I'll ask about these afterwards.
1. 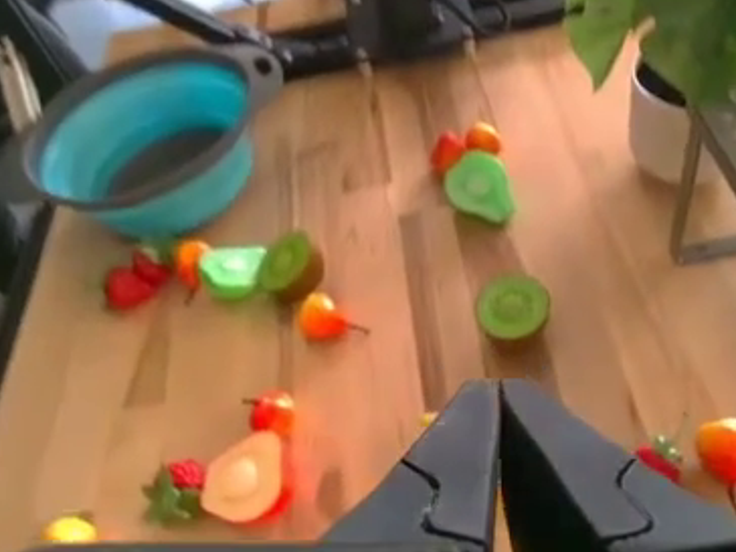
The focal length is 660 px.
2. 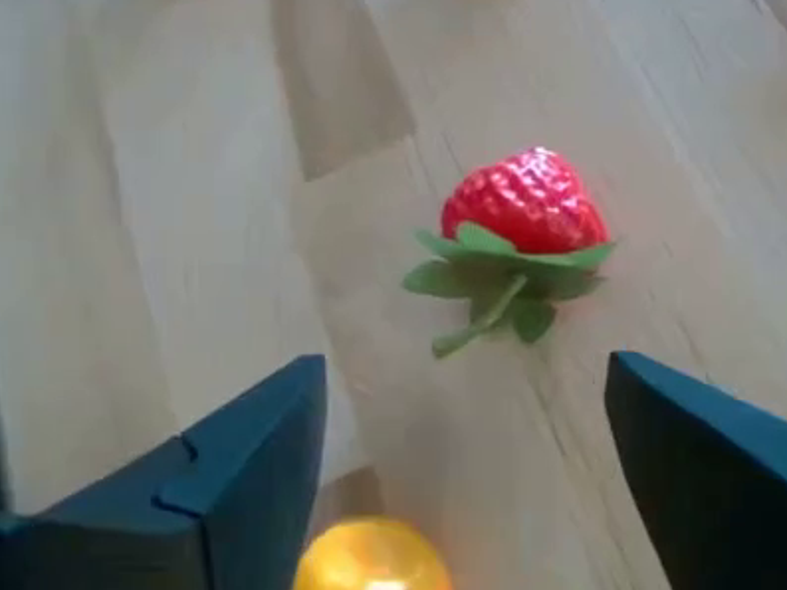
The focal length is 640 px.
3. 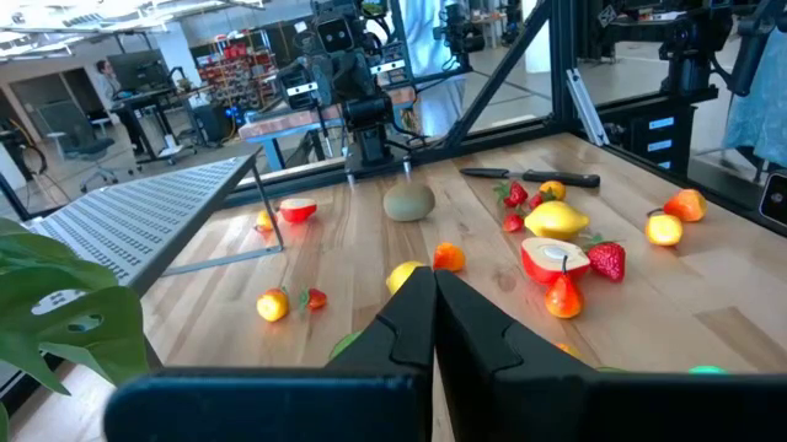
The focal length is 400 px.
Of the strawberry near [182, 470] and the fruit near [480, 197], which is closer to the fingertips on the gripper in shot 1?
The strawberry
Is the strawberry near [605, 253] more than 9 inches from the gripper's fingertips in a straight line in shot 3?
Yes
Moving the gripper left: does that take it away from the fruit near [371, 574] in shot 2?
No
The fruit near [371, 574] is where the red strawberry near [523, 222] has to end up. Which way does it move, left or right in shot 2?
Left
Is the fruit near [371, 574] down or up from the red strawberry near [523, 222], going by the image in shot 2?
Down
